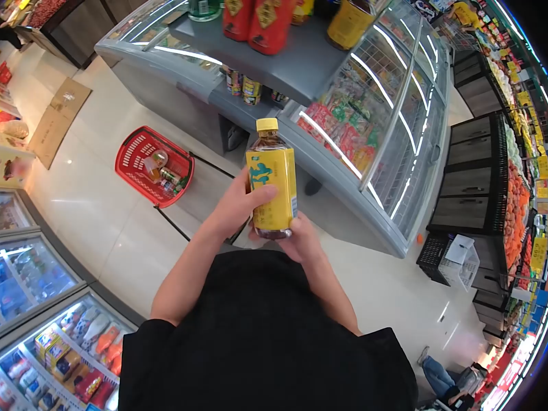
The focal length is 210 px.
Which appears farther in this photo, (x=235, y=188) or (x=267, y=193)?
(x=235, y=188)

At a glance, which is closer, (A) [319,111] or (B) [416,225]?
(B) [416,225]

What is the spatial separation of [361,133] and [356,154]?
22.0 cm

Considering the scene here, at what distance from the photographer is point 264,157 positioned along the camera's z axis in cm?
27.0

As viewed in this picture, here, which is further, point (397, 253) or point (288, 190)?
point (397, 253)

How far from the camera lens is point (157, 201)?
992 mm

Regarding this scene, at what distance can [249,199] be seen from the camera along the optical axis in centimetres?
27.7

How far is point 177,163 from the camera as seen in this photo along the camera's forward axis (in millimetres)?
1306

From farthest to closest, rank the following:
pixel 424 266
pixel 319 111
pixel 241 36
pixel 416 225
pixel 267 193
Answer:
pixel 424 266 > pixel 319 111 > pixel 416 225 > pixel 241 36 > pixel 267 193

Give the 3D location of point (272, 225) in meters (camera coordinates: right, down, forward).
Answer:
(-0.002, 0.028, 0.299)

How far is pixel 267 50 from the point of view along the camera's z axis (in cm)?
30.3

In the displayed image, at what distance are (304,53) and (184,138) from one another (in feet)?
3.527

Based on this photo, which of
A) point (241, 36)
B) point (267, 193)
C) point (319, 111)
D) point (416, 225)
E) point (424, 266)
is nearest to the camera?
point (267, 193)

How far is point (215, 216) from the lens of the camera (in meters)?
0.300

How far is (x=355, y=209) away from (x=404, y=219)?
315 millimetres

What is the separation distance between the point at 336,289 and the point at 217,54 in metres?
0.538

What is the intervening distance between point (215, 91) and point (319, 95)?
0.360 meters

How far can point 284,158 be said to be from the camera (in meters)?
0.274

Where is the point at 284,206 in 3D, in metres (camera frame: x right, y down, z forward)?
(0.014, 0.002, 0.287)

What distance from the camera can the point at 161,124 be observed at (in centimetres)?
133.8

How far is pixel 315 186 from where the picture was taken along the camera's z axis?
1.352 m

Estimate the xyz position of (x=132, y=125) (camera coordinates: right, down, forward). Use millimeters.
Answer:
(-1120, -661, 1333)

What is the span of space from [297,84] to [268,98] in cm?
24.1
